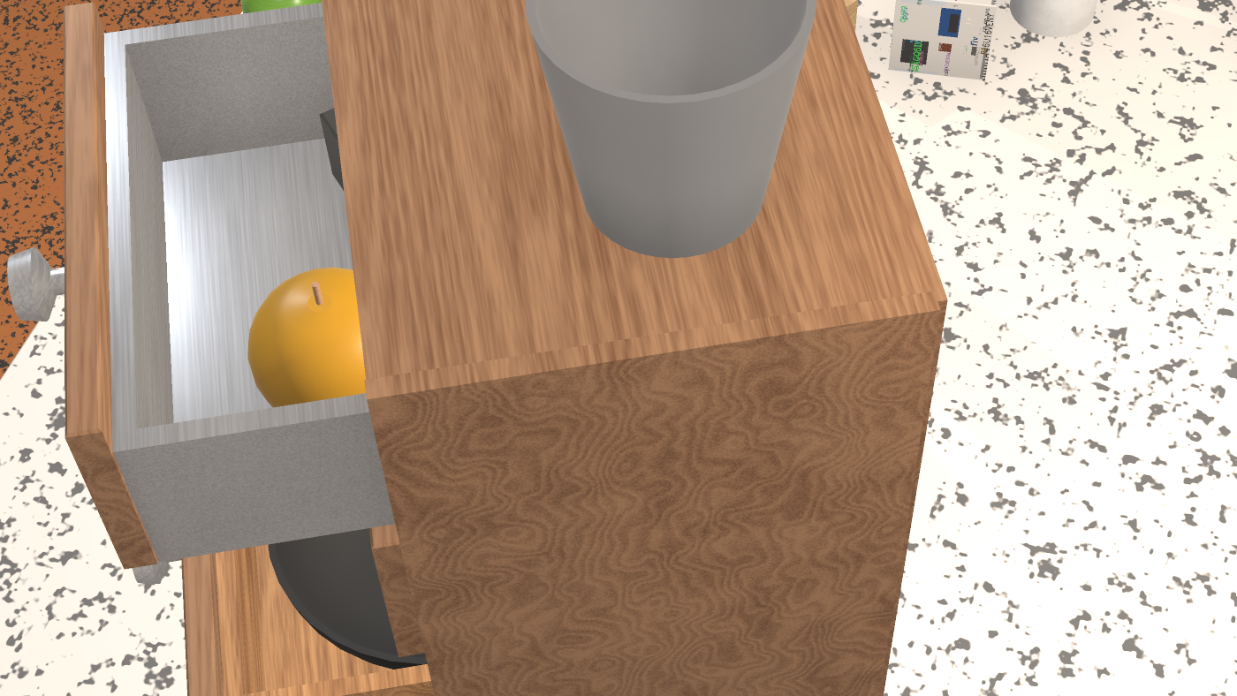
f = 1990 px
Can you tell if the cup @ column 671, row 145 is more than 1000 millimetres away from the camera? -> No
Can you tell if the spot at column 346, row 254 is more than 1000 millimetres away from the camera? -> No
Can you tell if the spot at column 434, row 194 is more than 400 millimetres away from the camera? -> Yes
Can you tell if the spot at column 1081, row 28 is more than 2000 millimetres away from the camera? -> No
